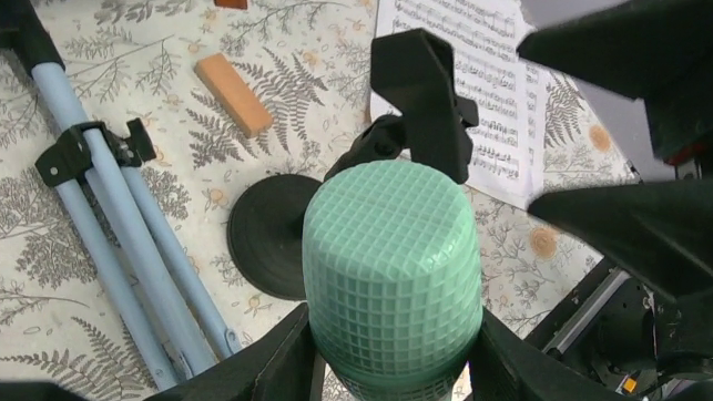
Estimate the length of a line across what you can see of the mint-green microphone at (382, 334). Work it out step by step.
Actual span: about 3.9 cm
Edge pixels: (312, 336), (476, 332)
Span in the image = sqrt((476 - 312)^2 + (336 - 332)^2) = 164 px
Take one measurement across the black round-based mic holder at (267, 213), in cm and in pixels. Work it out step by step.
Actual span: about 9.9 cm
Edge pixels: (262, 290), (278, 175)
Span in the image = sqrt((278 - 262)^2 + (290 - 175)^2) = 116 px
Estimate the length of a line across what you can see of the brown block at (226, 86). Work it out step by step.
Actual span: about 7.8 cm
Edge pixels: (205, 58), (261, 130)
Span in the image = sqrt((261 - 205)^2 + (130 - 58)^2) = 91 px
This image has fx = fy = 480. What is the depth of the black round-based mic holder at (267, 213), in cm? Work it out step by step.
Depth = focal length * actual span / span in the image = 480 * 9.9 / 116 = 41.0 cm
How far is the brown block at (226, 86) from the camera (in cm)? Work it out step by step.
Depth = focal length * actual span / span in the image = 480 * 7.8 / 91 = 41.1 cm
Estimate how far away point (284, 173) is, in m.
0.423
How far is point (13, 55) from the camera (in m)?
0.348
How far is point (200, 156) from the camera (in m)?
0.392
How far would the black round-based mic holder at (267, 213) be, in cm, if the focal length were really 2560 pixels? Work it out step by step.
Depth = focal length * actual span / span in the image = 2560 * 9.9 / 116 = 218.5 cm
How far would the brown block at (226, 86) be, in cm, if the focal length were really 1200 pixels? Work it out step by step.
Depth = focal length * actual span / span in the image = 1200 * 7.8 / 91 = 102.9 cm
